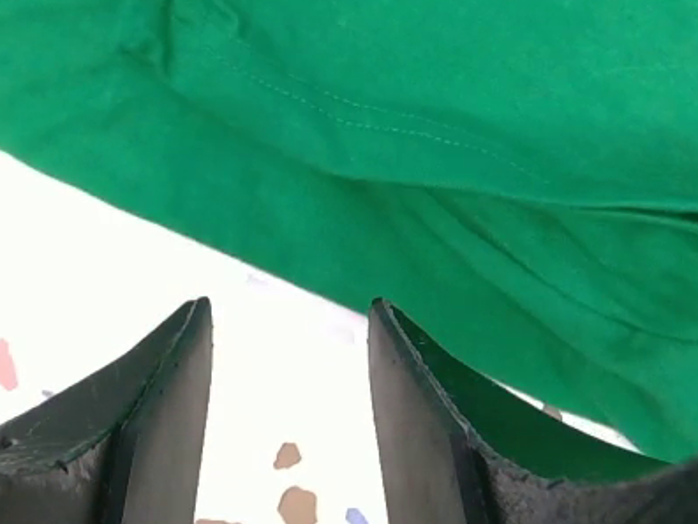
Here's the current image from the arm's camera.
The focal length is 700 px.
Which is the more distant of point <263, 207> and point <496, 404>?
Point <263, 207>
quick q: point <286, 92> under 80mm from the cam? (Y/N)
N
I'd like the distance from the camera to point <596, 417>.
219mm
